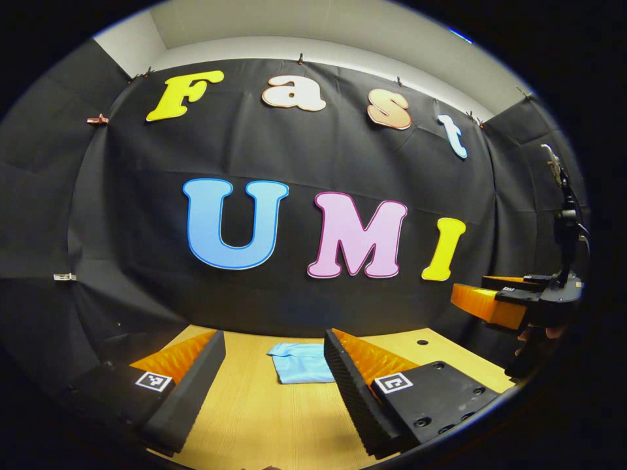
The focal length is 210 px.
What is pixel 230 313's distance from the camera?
665 mm

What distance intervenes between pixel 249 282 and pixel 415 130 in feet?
3.077

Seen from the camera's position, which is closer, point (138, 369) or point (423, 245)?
point (138, 369)

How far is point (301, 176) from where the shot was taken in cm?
64.0

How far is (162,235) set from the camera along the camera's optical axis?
54.8 cm

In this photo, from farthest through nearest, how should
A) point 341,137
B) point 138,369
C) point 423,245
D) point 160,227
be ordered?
point 423,245 → point 341,137 → point 160,227 → point 138,369

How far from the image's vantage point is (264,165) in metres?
0.610

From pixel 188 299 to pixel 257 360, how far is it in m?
0.342

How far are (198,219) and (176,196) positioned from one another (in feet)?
0.389

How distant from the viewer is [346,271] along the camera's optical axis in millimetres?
690

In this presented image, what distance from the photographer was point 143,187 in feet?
1.678

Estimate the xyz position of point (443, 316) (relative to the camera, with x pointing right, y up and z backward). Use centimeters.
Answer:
(65.4, -43.7, -80.9)

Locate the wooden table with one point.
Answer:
(251, 418)

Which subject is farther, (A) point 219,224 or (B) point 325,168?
(B) point 325,168

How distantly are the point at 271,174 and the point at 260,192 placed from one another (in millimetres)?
74

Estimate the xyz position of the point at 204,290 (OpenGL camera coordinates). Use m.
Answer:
(-0.357, -0.213, -0.614)

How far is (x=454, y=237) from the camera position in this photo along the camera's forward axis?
2.484ft

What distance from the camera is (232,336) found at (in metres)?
0.661
